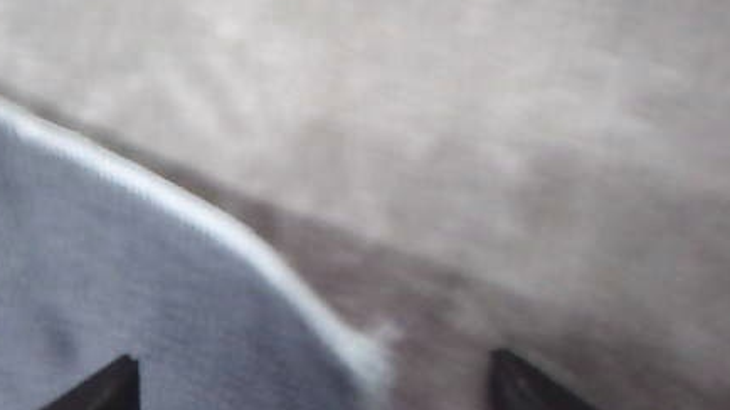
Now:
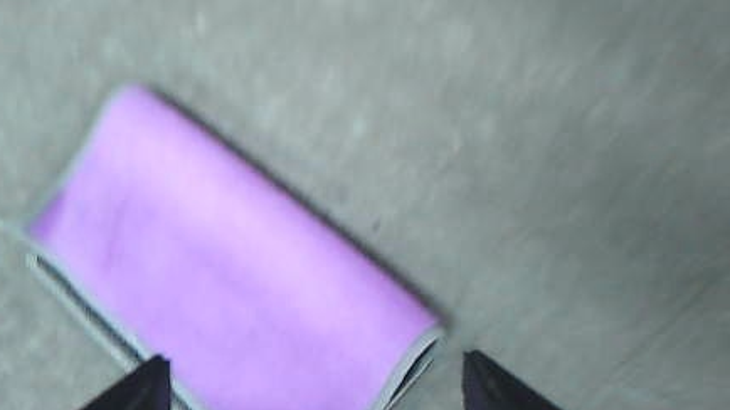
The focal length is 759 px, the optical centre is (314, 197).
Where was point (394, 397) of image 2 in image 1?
out of view
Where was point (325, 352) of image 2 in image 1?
out of view
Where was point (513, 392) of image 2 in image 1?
on the gripper
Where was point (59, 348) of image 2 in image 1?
out of view
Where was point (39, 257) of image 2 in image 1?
out of view
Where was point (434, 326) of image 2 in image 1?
out of view
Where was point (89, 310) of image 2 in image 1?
out of view
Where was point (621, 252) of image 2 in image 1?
out of view
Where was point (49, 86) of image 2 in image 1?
out of view
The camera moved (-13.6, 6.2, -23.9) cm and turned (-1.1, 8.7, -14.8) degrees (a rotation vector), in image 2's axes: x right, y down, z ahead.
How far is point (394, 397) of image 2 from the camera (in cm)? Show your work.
Match in image 1: out of view, so can't triangulate
Depth ≈ 36.4 cm
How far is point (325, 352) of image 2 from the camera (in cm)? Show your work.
Match in image 1: out of view, so can't triangulate
Depth ≈ 37.4 cm
